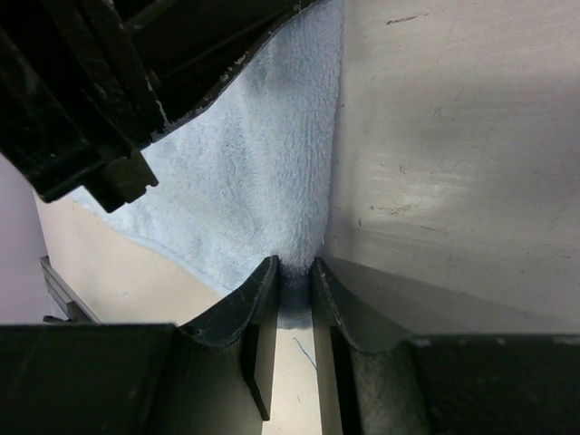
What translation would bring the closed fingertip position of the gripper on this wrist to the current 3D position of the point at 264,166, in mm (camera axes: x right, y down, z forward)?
(-13, -43, 6)

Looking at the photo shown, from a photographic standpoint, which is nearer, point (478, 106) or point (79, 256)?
point (478, 106)

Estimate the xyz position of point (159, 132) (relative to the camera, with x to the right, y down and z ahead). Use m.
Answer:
(-0.030, -0.020, 0.078)

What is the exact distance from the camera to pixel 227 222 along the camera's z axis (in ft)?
0.610

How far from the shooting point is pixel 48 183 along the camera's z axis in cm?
6.3

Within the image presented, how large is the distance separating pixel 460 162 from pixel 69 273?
613mm

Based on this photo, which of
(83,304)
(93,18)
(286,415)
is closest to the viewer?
(93,18)

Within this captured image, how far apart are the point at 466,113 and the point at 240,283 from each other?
5.30 inches

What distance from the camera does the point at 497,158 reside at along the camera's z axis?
0.317 ft

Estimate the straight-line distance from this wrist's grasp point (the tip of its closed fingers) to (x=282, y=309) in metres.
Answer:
0.022

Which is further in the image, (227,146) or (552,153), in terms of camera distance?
(227,146)

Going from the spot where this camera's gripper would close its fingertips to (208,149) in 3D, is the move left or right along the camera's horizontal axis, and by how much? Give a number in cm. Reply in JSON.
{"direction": "left", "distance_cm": 4.4}

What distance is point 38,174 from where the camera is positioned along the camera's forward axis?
6.2 cm

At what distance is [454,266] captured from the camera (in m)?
0.112

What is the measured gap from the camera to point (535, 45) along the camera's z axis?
8.5cm

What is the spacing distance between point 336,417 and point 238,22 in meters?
0.095

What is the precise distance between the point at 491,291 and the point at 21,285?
31.78 inches

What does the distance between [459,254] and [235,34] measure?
0.296 feet

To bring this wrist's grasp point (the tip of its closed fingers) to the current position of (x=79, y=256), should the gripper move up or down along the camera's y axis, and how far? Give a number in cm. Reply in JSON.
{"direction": "down", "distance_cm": 2.7}

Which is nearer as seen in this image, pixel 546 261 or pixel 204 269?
pixel 546 261

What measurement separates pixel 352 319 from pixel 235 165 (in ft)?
0.353

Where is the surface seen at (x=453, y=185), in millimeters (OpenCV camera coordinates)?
(47, -11, 106)

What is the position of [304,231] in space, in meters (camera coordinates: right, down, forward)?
(0.003, 0.003, 0.146)

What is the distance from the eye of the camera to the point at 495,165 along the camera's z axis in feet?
0.320

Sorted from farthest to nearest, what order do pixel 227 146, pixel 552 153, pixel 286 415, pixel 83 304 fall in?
pixel 83 304 > pixel 286 415 > pixel 227 146 > pixel 552 153

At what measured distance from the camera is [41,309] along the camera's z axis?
69.5 centimetres

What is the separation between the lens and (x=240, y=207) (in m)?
0.174
